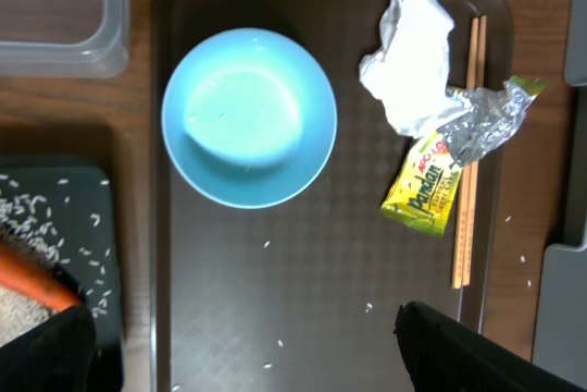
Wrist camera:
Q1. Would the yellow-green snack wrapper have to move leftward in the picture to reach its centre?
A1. yes

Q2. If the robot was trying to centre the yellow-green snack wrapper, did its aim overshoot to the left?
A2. yes

